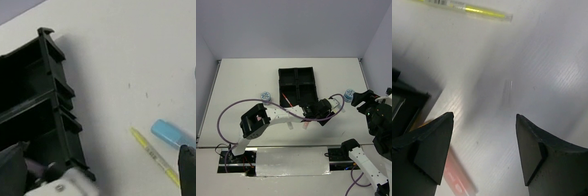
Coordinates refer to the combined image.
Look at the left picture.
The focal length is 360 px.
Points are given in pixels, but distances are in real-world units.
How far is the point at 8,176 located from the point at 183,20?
0.52 meters

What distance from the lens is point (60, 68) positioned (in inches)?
25.43

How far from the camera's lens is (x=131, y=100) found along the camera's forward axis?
0.57 m

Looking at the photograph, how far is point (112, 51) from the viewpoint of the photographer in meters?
0.63

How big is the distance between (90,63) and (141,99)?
13.1cm

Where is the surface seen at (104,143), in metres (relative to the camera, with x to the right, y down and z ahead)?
(0.010, 0.070, 0.551)

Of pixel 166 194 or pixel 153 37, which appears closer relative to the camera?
pixel 166 194

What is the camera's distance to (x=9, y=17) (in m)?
0.80

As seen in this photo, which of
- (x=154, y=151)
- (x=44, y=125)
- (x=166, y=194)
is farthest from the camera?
(x=44, y=125)

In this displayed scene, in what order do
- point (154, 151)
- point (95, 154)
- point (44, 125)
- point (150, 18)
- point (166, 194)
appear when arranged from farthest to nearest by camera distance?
point (150, 18) → point (44, 125) → point (95, 154) → point (154, 151) → point (166, 194)

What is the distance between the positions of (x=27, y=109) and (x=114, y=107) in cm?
13.5

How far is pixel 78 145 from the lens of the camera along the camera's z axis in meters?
0.55

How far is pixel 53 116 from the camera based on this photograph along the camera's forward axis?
0.57 meters

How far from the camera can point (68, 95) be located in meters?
0.60

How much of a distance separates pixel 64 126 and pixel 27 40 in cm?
29.4

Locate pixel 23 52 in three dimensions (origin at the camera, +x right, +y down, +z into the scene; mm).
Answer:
(-136, -83, 665)

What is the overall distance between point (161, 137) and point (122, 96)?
0.11 metres

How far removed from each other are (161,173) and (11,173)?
384 mm

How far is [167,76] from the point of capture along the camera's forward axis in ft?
1.83

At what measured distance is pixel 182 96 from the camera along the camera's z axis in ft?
1.74

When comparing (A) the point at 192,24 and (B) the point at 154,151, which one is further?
(A) the point at 192,24

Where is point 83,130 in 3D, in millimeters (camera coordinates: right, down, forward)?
(-23, 52, 581)
